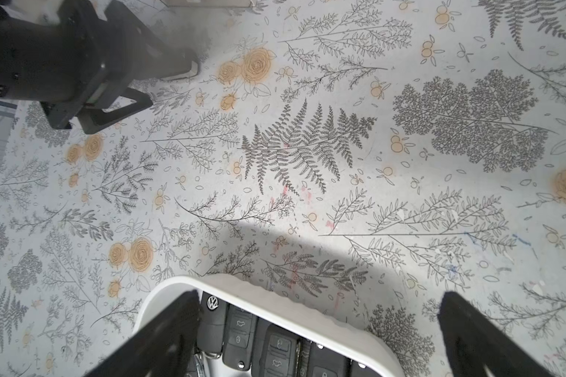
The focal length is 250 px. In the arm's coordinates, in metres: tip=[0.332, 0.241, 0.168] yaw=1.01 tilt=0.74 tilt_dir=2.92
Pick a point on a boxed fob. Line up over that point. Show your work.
Boxed fob: pixel (214, 326)
Where the gripper would land: (366, 258)
Gap right in the picture: about -0.153 m
Gap up in the picture: about -0.065 m
Picture right, in the arm's axes = (cos(yaw), sin(yaw)) = (cos(1.01), sin(1.01)) = (0.532, 0.847)
Picture up, in the arm's axes = (-sin(yaw), cos(yaw)) = (-0.847, 0.532)
Move = gap right * picture right + gap up * picture up = -0.153 * (0.532, 0.847) + (-0.065) * (-0.847, 0.532) = (-0.026, -0.164) m
Target = tip + move = (0.332, 0.241) + (-0.026, -0.164) = (0.306, 0.077) m
Distance to move = sqrt((-0.026)^2 + (-0.164)^2) = 0.166 m
Lined up before moving (within 0.02 m)? 0.166 >= 0.02, so no
